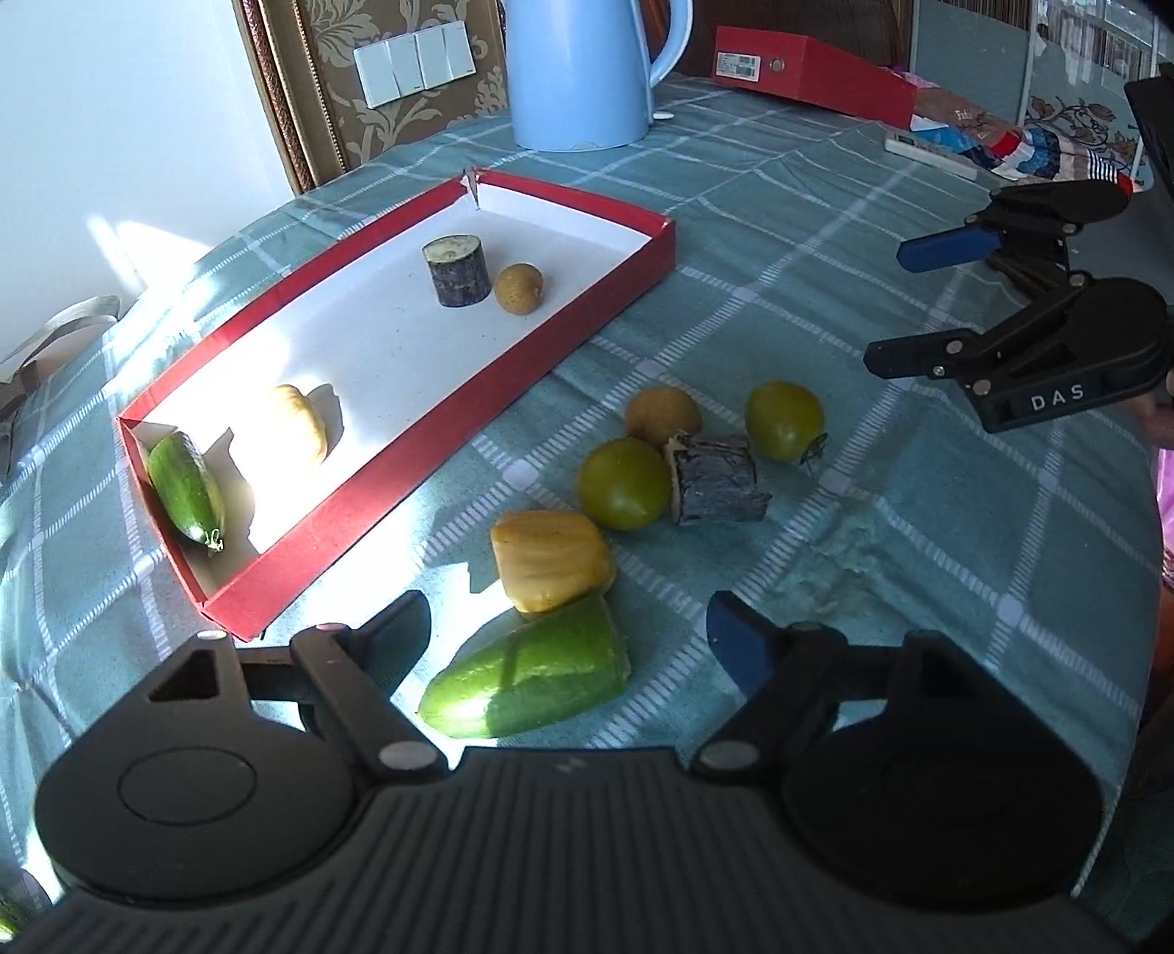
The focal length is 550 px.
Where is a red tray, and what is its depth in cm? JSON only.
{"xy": [588, 331], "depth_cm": 28.1}
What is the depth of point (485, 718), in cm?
14.9
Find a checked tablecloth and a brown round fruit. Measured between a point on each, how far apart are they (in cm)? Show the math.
Checked tablecloth: at (843, 294), depth ≈ 30.3 cm
Brown round fruit: at (661, 415), depth ≈ 21.9 cm
Offset across the image ≈ 16.1 cm
Depth offset = 30.3 − 21.9 = 8.4 cm
Distance = √(offset across the image² + depth offset²) = √(16.1² + 8.4²) = 18.2 cm
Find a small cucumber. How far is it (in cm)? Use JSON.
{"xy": [188, 489], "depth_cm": 20.5}
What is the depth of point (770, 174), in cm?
41.9
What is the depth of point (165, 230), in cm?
52.1
